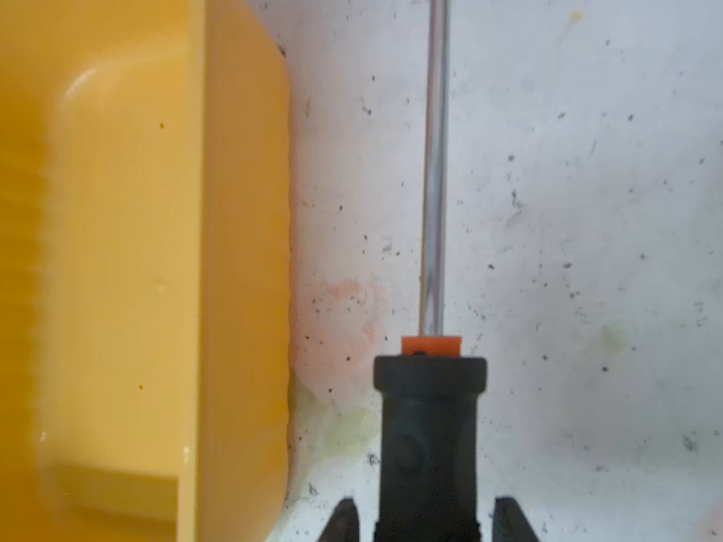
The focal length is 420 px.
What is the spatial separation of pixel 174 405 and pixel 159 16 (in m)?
0.163

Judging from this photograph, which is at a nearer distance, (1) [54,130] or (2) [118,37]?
(2) [118,37]

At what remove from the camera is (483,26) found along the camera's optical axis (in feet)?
0.518

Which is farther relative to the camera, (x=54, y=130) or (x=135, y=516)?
(x=54, y=130)

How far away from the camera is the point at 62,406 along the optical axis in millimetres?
228

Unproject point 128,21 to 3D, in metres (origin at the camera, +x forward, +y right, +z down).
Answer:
(0.208, -0.101, -0.105)

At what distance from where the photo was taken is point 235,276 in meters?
0.136

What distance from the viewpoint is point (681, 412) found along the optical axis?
0.395 feet

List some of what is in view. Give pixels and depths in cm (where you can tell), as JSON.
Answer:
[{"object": "screwdriver", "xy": [436, 148]}, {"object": "bin", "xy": [38, 214], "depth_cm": 23.2}]

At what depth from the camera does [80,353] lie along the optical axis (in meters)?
0.227

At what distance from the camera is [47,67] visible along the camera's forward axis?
0.749 ft

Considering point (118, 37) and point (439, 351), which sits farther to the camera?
point (118, 37)

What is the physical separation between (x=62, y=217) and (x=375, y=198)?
166 millimetres

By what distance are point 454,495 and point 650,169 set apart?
121 millimetres

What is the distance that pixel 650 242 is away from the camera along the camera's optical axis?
0.128 metres

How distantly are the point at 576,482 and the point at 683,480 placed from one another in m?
0.034

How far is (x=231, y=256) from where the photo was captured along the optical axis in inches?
5.30

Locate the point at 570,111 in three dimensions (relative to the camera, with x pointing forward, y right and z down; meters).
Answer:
(0.142, 0.077, -0.055)
